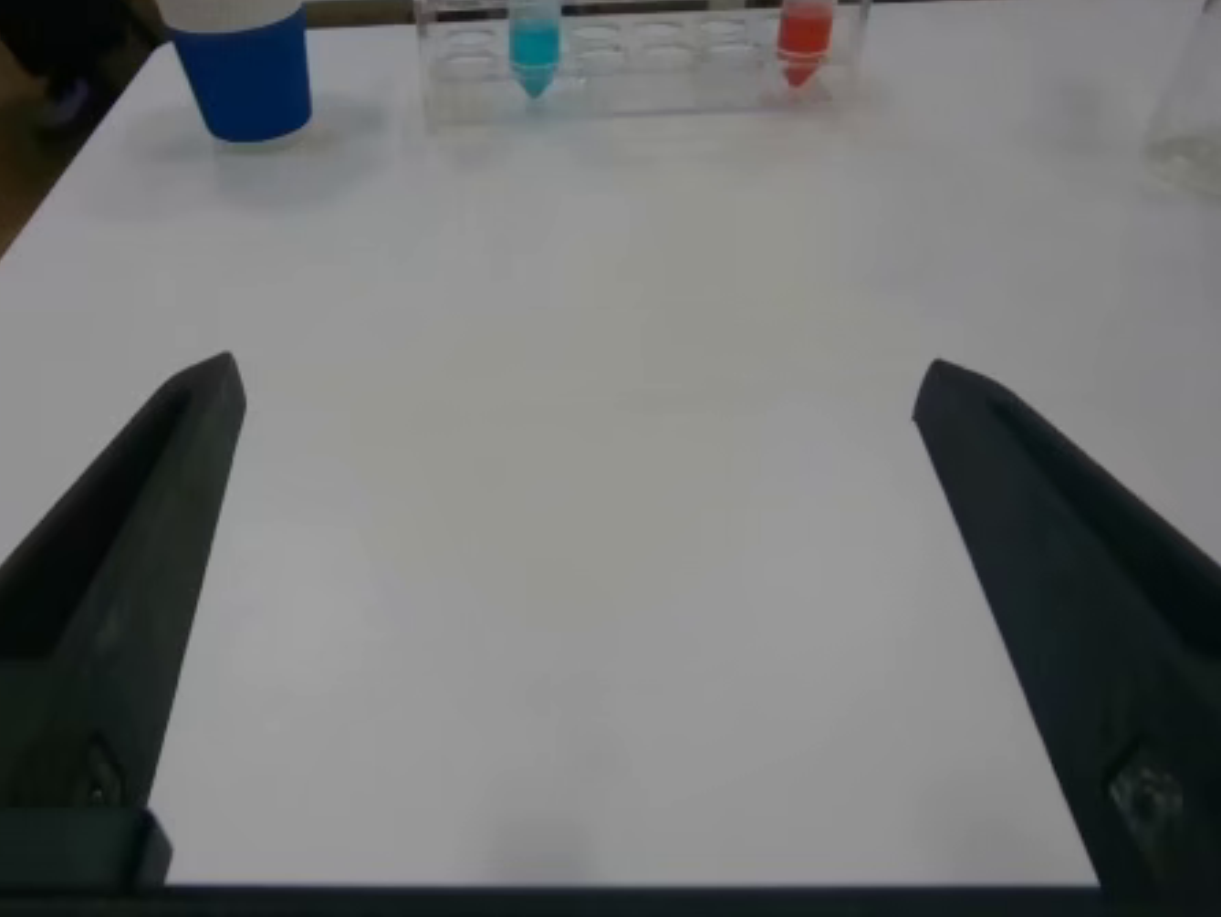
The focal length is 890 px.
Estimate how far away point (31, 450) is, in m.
0.321
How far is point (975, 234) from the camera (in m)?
0.399
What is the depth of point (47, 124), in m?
2.126
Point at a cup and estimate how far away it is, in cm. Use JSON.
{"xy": [236, 15], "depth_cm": 42.6}
